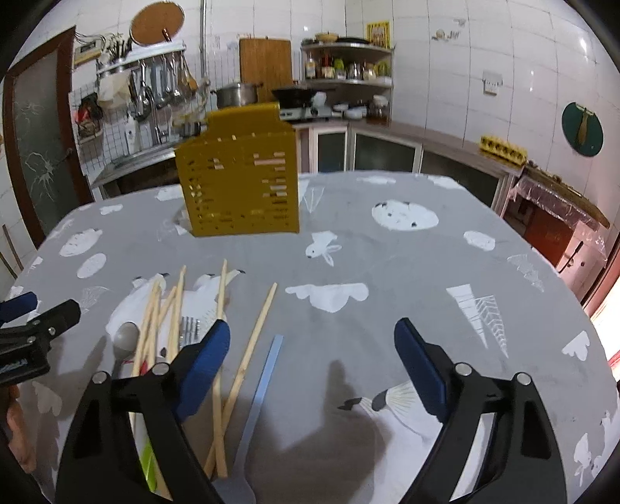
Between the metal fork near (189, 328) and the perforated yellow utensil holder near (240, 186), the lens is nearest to the metal fork.
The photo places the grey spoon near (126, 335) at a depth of 0.17m.
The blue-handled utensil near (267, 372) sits 0.16m from the camera.
